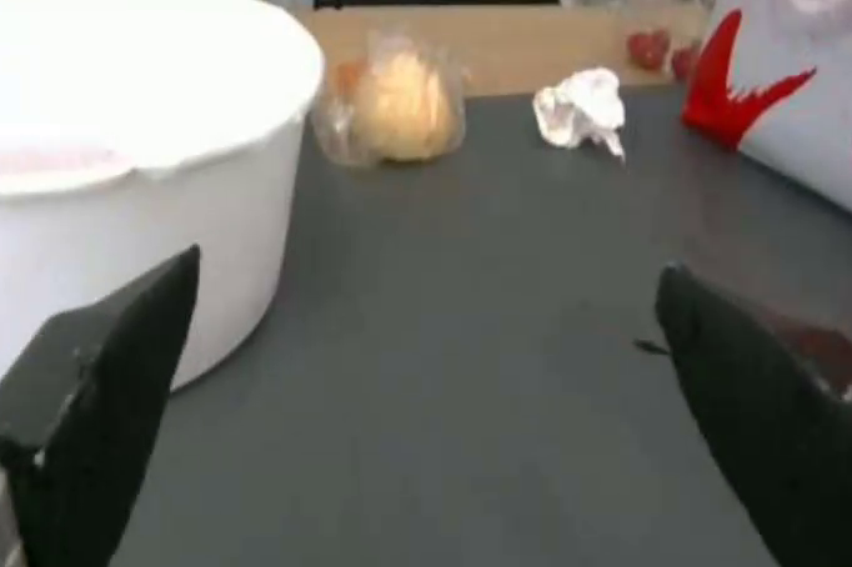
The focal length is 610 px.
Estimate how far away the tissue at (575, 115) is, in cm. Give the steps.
Physical span ≈ 6.6 cm
Edge pixels: (536, 116), (624, 114)
Span in the image = √((624 - 536)² + (116 - 114)²) = 88 px
Depth = focal length × physical span / span in the image = 610 × 6.6 / 88 = 45.8 cm
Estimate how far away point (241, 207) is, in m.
0.240
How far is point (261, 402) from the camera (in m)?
0.266
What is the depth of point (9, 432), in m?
0.079
